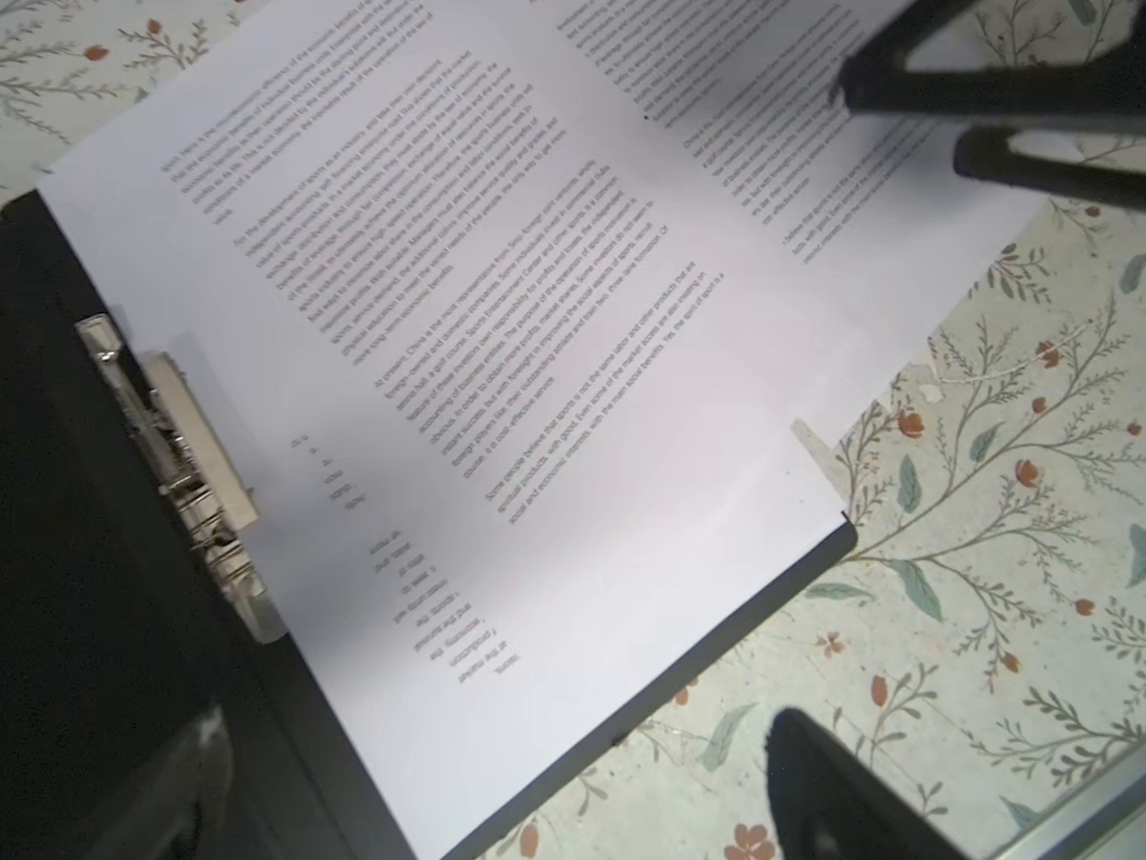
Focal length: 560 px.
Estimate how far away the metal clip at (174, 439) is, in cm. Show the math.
Physical size ≈ 13.5 cm
Endpoints: (106, 315), (282, 635)
Apparent size = √((282 − 106)² + (635 − 315)²) = 365 px
Distance = focal length × physical size ÷ apparent size = 560 × 13.5 ÷ 365 = 20.7 cm
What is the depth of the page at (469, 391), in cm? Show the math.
Physical size ≈ 32.2 cm
Endpoints: (213, 49), (671, 661)
Apparent size = √((671 − 213)² + (661 − 49)²) = 764 px
Distance = focal length × physical size ÷ apparent size = 560 × 32.2 ÷ 764 = 23.6 cm
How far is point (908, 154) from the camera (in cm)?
28.0
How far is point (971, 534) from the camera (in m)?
0.25
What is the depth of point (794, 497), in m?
0.24
